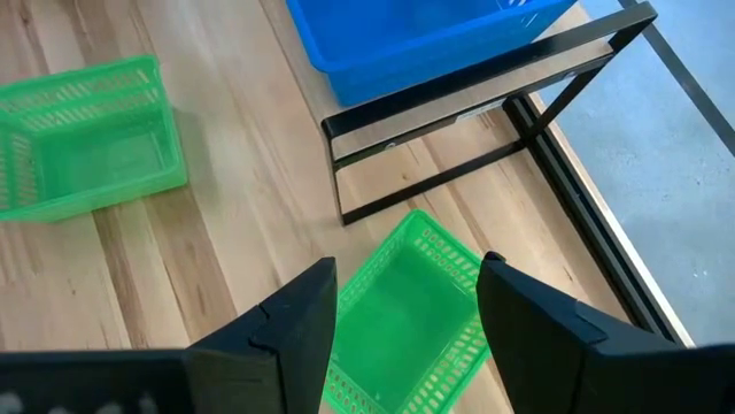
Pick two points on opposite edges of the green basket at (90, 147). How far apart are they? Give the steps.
Actual size ≈ 11.7 cm
Edges: (67, 73), (96, 208)
Size in the image = √((96 - 67)² + (208 - 73)²) = 138 px
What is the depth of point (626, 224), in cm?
131.4
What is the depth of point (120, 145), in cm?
35.6
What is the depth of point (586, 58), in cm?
23.6
